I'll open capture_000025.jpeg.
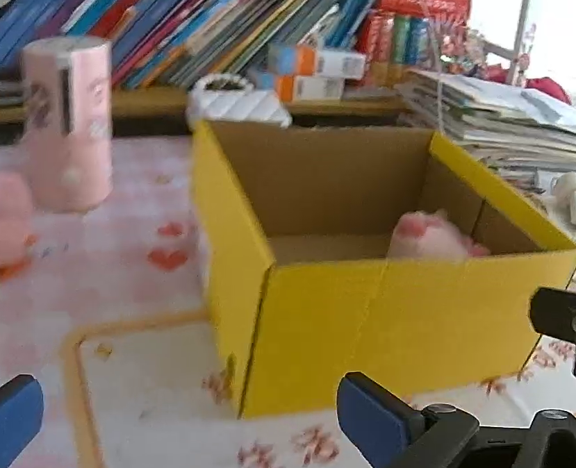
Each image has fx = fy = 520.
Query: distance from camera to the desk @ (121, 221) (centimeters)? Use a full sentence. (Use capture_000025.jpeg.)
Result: In camera coordinates, the desk @ (121, 221) has a depth of 48.3 cm.
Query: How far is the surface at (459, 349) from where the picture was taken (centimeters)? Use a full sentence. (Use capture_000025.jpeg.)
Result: The depth at the surface at (459, 349) is 33.4 cm.
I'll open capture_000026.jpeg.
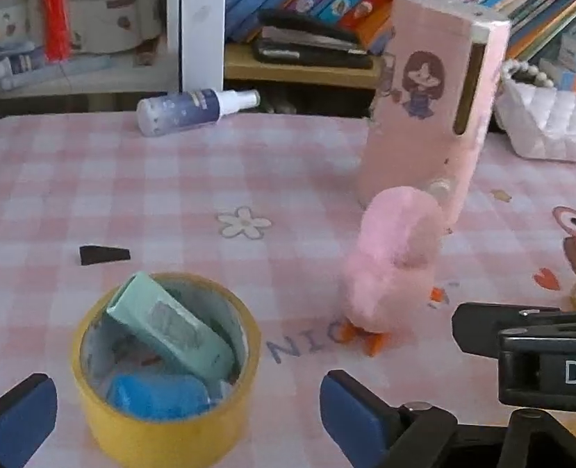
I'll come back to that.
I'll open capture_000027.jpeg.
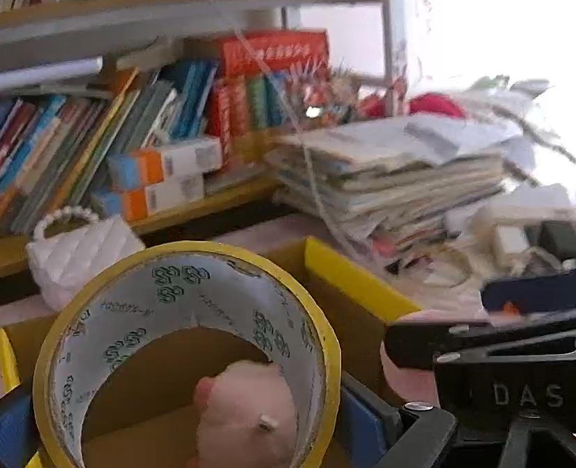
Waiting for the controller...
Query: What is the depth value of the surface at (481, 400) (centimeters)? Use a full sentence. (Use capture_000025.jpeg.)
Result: Seen from the camera, the surface at (481, 400) lies at a depth of 35.7 cm.
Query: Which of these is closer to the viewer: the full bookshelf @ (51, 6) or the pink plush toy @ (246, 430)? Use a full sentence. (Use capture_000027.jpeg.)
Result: Of the full bookshelf @ (51, 6) and the pink plush toy @ (246, 430), the camera is closer to the pink plush toy.
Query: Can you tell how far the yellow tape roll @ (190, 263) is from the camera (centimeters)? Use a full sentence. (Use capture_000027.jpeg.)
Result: The yellow tape roll @ (190, 263) lies at roughly 14.3 cm from the camera.
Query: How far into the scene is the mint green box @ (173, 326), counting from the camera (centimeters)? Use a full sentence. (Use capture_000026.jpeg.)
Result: In camera coordinates, the mint green box @ (173, 326) has a depth of 23.2 cm.
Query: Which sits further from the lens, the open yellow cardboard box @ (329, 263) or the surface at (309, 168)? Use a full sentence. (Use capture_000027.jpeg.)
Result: Between the surface at (309, 168) and the open yellow cardboard box @ (329, 263), the one lying at greater depth is the surface at (309, 168).
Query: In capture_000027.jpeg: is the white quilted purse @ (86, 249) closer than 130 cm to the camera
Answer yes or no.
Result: yes
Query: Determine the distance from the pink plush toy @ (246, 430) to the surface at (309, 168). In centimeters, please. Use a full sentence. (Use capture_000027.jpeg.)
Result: The segment joining the pink plush toy @ (246, 430) and the surface at (309, 168) has a length of 42.9 cm.
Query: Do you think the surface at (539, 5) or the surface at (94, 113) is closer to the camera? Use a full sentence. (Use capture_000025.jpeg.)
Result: Out of the surface at (539, 5) and the surface at (94, 113), closest to the camera is the surface at (94, 113).
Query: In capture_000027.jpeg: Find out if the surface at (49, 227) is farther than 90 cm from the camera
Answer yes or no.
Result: no
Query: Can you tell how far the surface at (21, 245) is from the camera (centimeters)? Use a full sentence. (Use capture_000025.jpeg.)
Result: Seen from the camera, the surface at (21, 245) lies at a depth of 37.6 cm.
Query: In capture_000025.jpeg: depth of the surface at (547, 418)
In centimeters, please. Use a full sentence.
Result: The surface at (547, 418) is at a depth of 9.0 cm.
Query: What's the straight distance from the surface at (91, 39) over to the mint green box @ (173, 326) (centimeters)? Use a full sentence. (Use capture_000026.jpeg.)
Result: Measured in 3D, the distance from the surface at (91, 39) to the mint green box @ (173, 326) is 48.7 cm.
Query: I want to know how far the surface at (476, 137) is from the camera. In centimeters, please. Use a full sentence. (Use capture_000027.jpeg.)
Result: From the lens, the surface at (476, 137) is about 65.3 cm away.
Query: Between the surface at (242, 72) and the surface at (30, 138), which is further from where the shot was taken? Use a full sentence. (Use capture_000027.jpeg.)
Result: From the camera's viewpoint, the farther of the surface at (30, 138) and the surface at (242, 72) is the surface at (242, 72).
